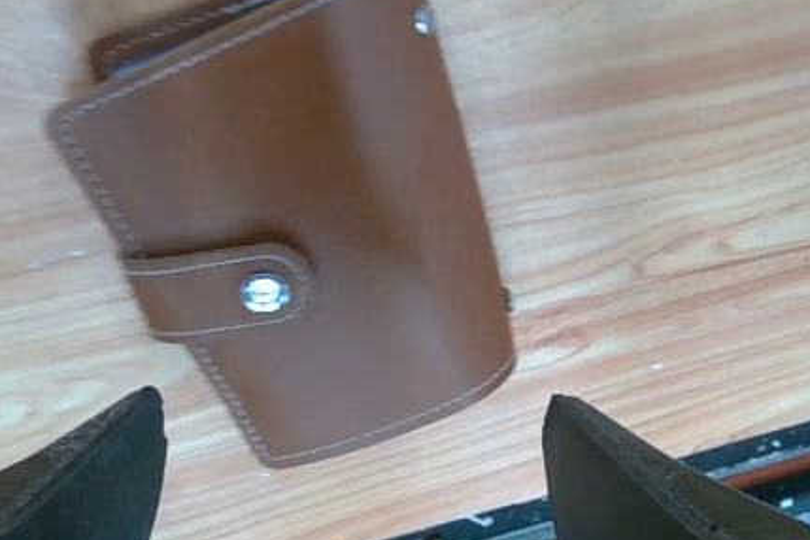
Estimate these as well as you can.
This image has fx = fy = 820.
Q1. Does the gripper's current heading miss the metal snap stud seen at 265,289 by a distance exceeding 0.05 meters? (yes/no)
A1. No.

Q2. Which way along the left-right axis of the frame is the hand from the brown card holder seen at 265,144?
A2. right

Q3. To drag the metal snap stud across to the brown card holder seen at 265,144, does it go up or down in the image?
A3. up

